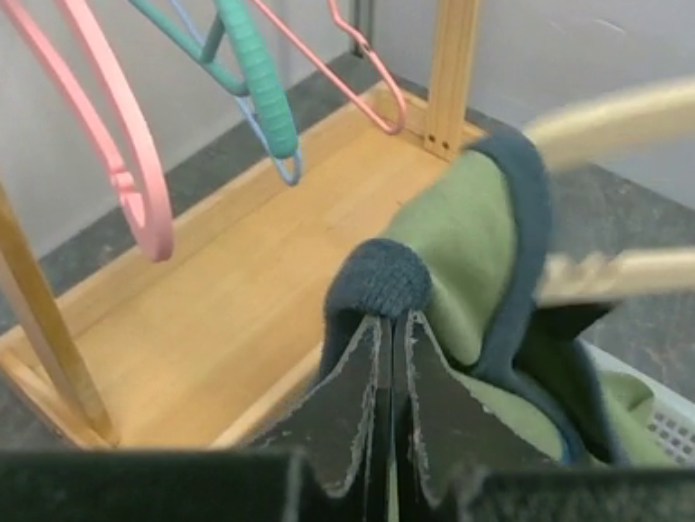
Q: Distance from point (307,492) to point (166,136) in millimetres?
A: approximately 877 mm
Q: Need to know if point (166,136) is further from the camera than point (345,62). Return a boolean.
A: false
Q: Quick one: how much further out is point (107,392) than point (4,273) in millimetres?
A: approximately 208 mm
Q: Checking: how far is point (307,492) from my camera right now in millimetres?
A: approximately 42 mm
